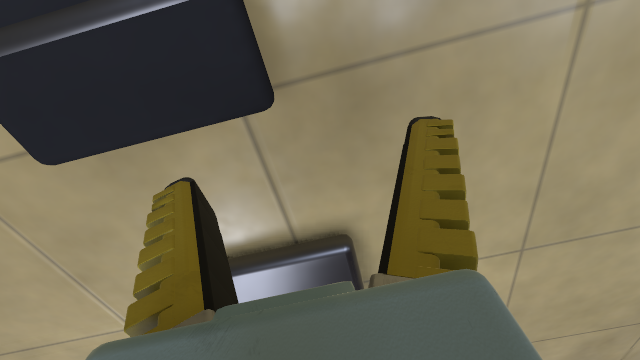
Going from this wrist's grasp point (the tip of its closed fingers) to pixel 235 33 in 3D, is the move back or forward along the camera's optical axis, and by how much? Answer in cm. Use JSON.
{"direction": "forward", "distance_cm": 8.2}

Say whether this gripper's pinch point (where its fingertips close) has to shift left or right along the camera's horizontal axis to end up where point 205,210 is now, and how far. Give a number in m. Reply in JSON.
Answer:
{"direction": "left", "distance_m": 0.045}

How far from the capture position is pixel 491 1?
35.4cm

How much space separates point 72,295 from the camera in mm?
626

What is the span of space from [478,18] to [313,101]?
0.817 feet

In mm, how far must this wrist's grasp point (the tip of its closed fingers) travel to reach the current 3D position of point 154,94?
190

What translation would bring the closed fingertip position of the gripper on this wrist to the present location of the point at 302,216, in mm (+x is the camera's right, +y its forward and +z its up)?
(-27, 397, -77)

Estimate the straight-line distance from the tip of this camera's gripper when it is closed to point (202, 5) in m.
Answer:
0.171

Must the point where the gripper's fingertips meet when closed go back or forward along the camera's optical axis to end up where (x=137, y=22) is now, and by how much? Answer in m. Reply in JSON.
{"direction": "forward", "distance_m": 0.073}

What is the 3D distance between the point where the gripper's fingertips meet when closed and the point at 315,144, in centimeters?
31.7

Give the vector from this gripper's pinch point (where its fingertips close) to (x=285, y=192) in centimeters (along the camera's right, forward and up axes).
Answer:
(-5.6, 36.2, -2.7)

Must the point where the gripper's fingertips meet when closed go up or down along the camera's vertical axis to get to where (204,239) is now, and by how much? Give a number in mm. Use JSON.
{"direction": "down", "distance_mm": 25}

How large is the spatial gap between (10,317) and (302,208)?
30.84 inches

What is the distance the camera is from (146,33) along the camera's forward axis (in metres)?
0.218

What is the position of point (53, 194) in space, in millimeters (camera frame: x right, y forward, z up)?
(-469, 474, -25)

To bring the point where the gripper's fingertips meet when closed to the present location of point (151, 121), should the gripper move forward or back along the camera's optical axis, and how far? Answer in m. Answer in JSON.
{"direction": "forward", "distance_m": 0.118}

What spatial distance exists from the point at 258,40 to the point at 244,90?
0.157 m

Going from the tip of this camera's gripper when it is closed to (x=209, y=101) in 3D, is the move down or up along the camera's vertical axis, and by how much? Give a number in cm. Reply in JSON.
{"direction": "up", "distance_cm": 6.9}

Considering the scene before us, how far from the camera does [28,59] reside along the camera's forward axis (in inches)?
8.77

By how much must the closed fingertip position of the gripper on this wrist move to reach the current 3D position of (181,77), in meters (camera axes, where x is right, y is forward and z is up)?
(-0.114, 0.098, 0.086)
